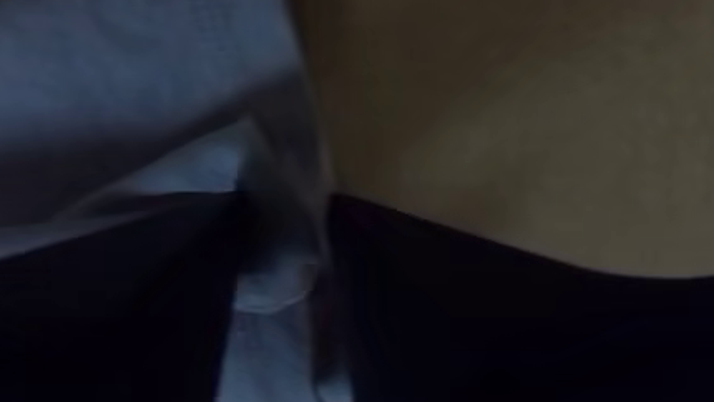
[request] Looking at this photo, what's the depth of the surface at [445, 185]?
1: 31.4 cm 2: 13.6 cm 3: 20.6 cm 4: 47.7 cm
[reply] 2: 13.6 cm
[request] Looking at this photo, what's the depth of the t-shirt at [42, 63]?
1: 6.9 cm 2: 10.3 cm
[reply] 2: 10.3 cm
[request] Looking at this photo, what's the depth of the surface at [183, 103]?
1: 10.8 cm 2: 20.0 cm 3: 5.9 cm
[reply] 1: 10.8 cm
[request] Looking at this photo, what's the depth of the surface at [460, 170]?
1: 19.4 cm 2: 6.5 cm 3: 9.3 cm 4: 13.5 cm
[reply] 4: 13.5 cm
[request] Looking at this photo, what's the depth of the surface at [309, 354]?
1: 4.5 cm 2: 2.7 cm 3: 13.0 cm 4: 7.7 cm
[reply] 3: 13.0 cm
